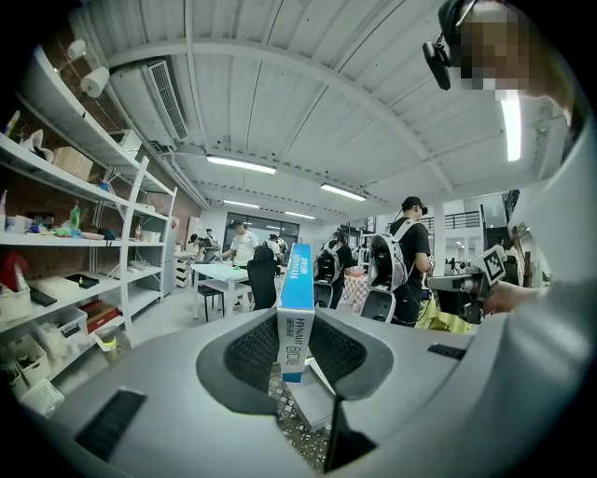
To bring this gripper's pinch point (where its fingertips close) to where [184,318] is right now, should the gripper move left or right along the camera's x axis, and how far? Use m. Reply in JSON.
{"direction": "left", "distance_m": 1.567}

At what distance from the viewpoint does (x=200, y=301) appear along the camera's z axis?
2.198 meters

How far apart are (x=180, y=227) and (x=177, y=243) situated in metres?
0.478

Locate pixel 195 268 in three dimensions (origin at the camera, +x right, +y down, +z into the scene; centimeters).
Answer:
(-129.6, 37.7, 160.9)

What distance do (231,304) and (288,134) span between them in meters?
2.482

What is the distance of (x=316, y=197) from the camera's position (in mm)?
4206

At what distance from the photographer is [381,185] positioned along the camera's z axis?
288.6 centimetres

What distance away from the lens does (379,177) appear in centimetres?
263.0

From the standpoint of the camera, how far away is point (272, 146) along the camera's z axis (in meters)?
2.141

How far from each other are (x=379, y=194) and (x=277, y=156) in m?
2.774

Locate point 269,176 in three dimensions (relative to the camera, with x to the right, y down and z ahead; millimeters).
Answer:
(-611, -1530, 3227)

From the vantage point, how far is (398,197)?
3.246 metres

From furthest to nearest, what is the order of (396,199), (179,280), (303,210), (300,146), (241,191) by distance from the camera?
(303,210)
(241,191)
(396,199)
(179,280)
(300,146)

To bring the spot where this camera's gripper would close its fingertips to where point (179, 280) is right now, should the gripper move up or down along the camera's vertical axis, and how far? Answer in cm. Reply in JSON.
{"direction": "down", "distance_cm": 85.5}

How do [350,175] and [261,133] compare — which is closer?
[261,133]

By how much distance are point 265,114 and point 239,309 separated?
3.009m

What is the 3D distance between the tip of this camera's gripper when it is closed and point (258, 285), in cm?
123.5

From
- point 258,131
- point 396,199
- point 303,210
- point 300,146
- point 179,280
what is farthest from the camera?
point 303,210

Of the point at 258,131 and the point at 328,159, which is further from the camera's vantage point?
the point at 328,159

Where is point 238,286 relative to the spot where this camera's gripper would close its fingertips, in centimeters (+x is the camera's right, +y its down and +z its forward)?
(-79.0, 59.8, 173.2)

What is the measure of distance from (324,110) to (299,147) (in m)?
0.827

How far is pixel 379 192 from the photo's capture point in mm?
3262

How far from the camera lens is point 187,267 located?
9.312 feet

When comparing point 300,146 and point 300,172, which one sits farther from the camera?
point 300,172

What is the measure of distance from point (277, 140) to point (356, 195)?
1970 millimetres

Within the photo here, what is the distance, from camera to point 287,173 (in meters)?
2.647

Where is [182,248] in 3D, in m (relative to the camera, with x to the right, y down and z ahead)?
(-3.436, 0.280, 3.659)
